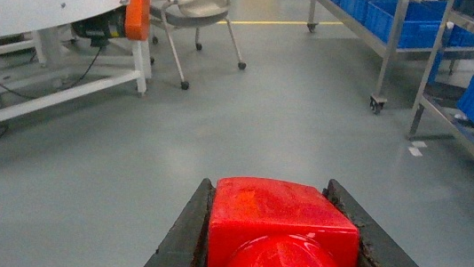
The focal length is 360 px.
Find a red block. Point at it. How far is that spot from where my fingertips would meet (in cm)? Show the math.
Where the fingertips would meet: at (265, 193), depth ≈ 10.1 cm
Red block: at (284, 247), depth ≈ 7.0 cm
Ahead = object depth − fingertip depth = 7.0 − 10.1 = -3.1 cm
Right of the fingertips ≈ 0.1 cm
Down from the fingertips ≈ 0.3 cm
Distance = √(ahead² + right² + down²) = √((-3.1)² + 0.1² + 0.3²) = 3.1 cm
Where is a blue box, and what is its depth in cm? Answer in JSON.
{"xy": [420, 28], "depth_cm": 191.3}
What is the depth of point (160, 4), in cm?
233.0
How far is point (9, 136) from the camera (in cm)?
186.5
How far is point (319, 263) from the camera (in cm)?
6.6
